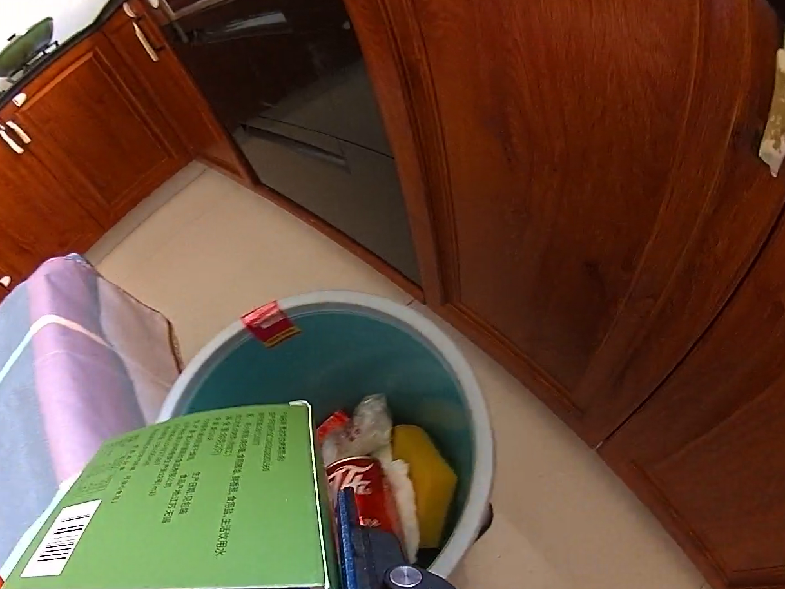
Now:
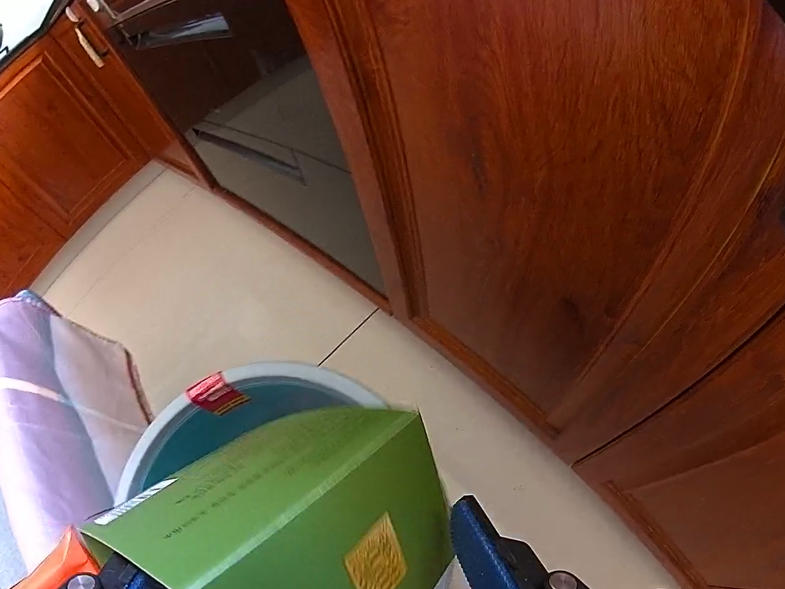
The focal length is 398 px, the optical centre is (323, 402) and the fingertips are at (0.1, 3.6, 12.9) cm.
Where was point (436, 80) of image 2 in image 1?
[470, 68]
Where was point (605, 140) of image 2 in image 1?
[608, 107]
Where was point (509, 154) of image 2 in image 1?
[532, 129]
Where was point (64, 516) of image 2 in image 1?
[102, 433]
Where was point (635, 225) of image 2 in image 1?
[640, 178]
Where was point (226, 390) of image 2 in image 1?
[279, 318]
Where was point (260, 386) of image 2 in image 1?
[313, 315]
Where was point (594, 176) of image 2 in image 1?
[602, 139]
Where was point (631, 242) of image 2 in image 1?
[639, 194]
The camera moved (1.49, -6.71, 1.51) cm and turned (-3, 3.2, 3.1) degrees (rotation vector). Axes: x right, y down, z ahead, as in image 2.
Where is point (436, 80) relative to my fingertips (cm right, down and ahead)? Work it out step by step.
In image 1: (470, 68)
Lens distortion: too large to triangulate
Depth ≈ 18.3 cm
Right of the camera ≈ 7.1 cm
Down from the camera ≈ -20.4 cm
From the fingertips = (right, down, depth) − fingertips = (7.1, -20.4, 18.3) − (0.1, 3.6, 12.9) = (7.0, -24.0, 5.4) cm
Between the fingers? no
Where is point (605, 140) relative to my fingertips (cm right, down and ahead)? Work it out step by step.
In image 1: (608, 107)
Lens distortion: too large to triangulate
Depth ≈ 13.0 cm
Right of the camera ≈ 14.3 cm
Down from the camera ≈ -13.3 cm
From the fingertips = (right, down, depth) − fingertips = (14.3, -13.3, 13.0) − (0.1, 3.6, 12.9) = (14.2, -16.9, 0.1) cm
Between the fingers? no
